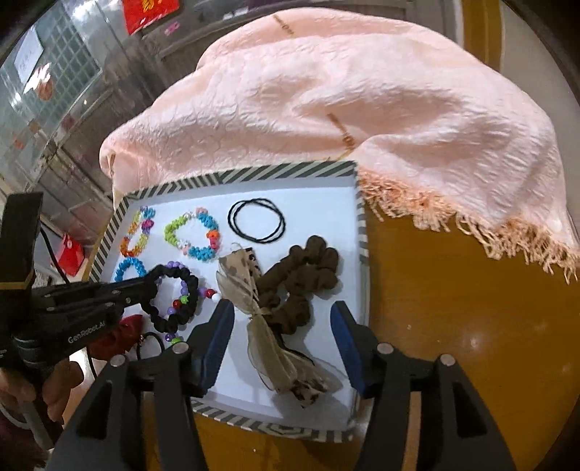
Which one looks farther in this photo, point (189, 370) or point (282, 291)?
point (282, 291)

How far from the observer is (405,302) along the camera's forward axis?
159mm

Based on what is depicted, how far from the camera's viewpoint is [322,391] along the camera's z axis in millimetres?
117

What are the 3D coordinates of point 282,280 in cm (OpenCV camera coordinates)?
(0.1, 2.6, 17.3)

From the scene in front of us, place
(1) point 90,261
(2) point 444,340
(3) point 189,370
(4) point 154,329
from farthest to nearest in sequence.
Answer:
(1) point 90,261 → (4) point 154,329 → (2) point 444,340 → (3) point 189,370

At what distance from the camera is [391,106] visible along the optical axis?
0.162 meters

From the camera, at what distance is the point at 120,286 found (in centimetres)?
15.6

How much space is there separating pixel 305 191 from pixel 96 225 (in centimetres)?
188.6

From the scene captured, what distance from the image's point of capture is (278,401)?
14.4 cm

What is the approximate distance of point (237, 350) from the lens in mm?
171

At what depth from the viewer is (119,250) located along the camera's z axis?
268 millimetres

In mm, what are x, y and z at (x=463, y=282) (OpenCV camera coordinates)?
(165, 32, 149)

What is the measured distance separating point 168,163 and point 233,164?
11.4 cm

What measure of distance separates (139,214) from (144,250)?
0.068 metres

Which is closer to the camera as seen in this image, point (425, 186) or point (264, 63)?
point (425, 186)

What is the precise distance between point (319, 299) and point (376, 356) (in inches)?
4.08

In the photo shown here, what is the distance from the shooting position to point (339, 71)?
7.95 inches
